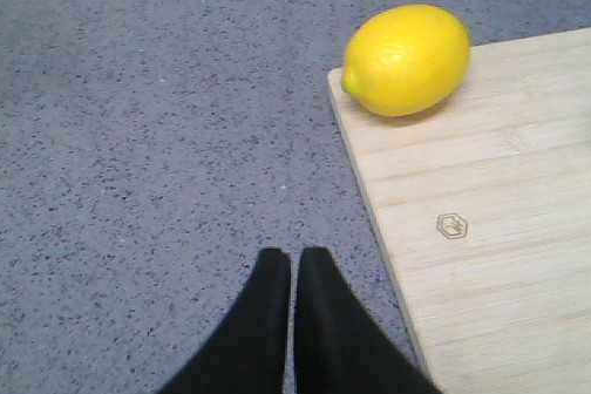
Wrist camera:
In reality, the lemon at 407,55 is 7.5 cm wide.
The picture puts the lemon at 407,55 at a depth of 33.6 cm.
